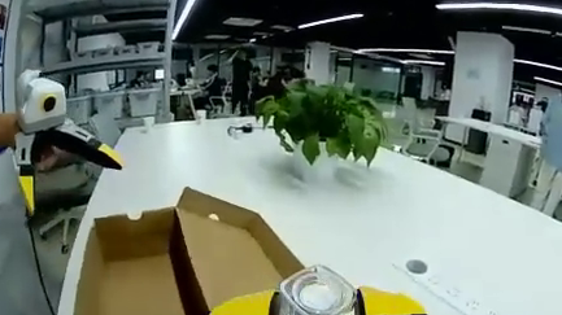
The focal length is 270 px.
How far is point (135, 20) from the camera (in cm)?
248.9
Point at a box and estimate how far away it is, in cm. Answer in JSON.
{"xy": [161, 267], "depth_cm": 38.1}
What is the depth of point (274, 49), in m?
5.729
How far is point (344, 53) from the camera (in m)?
5.493
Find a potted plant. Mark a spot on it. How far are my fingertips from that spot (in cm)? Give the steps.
Where the fingertips would meet: at (340, 283), depth ≈ 12.8 cm
Potted plant: at (317, 118), depth ≈ 69.1 cm
Forward = object depth − fingertip depth = 69.1 − 12.8 = 56.3 cm
Right of the fingertips ≈ -1.1 cm
Down from the fingertips ≈ -19.0 cm
Total distance = √(forward² + right² + down²) = √(56.3² + (-1.1)² + (-19.0)²) = 59.4 cm
